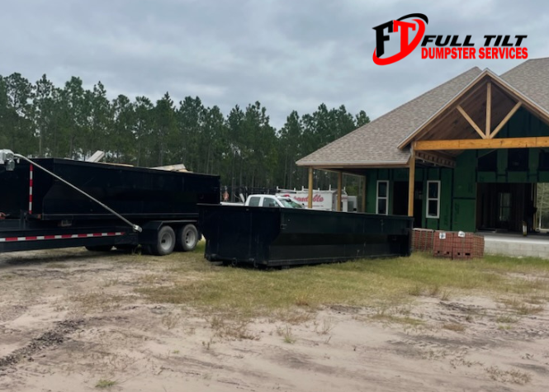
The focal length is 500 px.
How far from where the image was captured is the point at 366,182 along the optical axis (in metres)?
23.8

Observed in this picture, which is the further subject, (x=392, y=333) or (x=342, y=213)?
(x=342, y=213)

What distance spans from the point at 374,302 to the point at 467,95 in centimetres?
1148

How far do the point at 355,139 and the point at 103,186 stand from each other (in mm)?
12818

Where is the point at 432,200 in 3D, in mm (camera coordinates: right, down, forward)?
(7045, 222, 22412)

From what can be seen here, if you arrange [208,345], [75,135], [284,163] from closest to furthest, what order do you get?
[208,345] < [75,135] < [284,163]

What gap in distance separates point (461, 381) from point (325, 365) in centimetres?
135

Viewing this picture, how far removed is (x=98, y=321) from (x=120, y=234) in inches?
274

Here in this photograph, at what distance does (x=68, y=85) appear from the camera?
53.8 m

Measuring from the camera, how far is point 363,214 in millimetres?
13643

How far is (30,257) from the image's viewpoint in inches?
525

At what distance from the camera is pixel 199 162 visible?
204ft

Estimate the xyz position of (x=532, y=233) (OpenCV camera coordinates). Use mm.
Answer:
(11476, 1656, 22382)

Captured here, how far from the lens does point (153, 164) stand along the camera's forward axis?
58711 mm

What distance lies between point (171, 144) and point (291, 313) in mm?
50685

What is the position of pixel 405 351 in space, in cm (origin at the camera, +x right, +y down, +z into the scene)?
(154, 182, 588)

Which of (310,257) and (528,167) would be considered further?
(528,167)

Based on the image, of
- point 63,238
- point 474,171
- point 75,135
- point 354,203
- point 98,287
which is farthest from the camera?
point 75,135

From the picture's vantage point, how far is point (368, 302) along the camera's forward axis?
851 cm

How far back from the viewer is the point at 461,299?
9.28m

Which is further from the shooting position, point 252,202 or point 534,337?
point 252,202

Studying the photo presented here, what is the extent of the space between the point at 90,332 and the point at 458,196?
61.1 feet

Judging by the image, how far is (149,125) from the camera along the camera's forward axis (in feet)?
181
